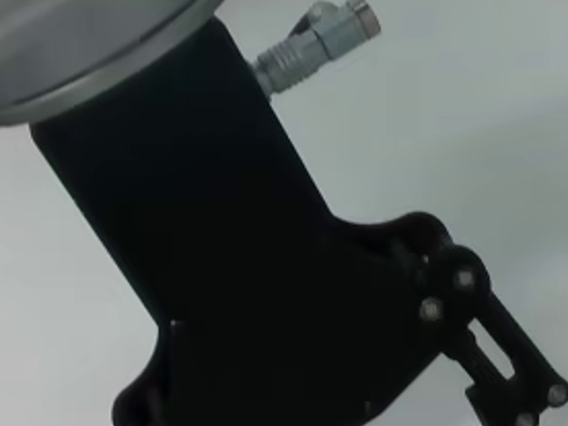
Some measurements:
is the point at (89, 414) closer than 0.2 meters to the camera
True or false?
False
need distance the point at (546, 130) to the point at (186, 210)
(Unit: metres) Tell me briefly.
About 0.232 meters, straight-line.
Does the point at (507, 95) lie beyond 1 meter of the camera? True or false?
False
Give me the depth of the point at (186, 210). (Unit: metres) Tell me briefly.
0.224 meters from the camera.
Calculate the distance from the point at (241, 381) to the point at (89, 414). (Unit: metres) Tell me briefly.
approx 0.182 meters
Camera distance of the point at (546, 130)? (Unit: metres) Tell me briefly.
Estimated at 0.428 meters.
